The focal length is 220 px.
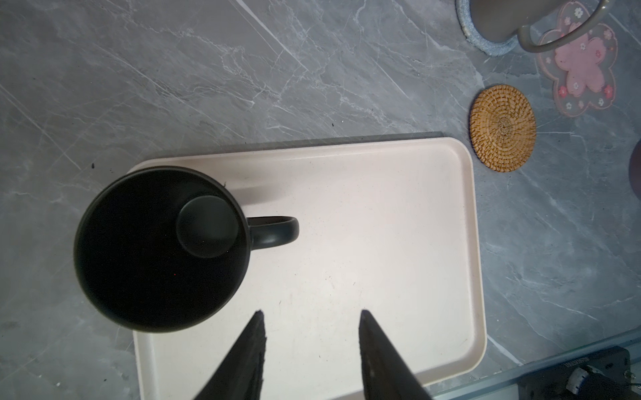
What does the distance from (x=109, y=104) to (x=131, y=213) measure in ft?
0.433

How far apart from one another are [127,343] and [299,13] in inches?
14.26

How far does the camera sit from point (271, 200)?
238 millimetres

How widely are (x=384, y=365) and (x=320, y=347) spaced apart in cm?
21.6

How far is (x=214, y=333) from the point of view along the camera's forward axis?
22.8 cm

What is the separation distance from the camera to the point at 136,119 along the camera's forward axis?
216 millimetres

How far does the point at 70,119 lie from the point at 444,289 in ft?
1.418

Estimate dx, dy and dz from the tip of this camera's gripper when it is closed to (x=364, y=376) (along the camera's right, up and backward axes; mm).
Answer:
(21, -15, 7)

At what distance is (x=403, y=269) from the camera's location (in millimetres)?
269

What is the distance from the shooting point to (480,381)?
11.63 inches

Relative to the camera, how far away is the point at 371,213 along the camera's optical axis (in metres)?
0.261

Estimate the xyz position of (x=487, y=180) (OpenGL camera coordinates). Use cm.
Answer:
(23.2, 1.9, -29.7)

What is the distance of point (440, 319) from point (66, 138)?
0.438m

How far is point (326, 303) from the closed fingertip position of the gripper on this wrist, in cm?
16.9

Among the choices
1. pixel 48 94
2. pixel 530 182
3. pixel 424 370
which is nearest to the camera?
pixel 48 94

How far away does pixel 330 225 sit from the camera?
251 millimetres

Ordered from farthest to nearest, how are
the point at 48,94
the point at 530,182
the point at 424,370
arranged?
the point at 530,182, the point at 424,370, the point at 48,94

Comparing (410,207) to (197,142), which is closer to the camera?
(197,142)

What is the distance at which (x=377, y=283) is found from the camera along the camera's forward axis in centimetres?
26.3

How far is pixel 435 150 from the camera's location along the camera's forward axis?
0.910 feet

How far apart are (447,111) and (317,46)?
17.8 centimetres

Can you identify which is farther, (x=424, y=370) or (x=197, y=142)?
(x=424, y=370)

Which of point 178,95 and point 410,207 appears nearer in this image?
point 178,95

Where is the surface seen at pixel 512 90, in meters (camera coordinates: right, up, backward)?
(0.266, 0.131, -0.298)

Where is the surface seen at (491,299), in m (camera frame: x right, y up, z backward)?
(0.239, -0.129, -0.299)

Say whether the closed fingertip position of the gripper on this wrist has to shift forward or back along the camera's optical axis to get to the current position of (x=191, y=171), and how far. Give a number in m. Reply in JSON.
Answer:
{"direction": "forward", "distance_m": 0.036}

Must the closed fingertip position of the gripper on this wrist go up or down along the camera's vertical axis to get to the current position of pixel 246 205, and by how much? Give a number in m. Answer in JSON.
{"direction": "up", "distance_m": 0.042}
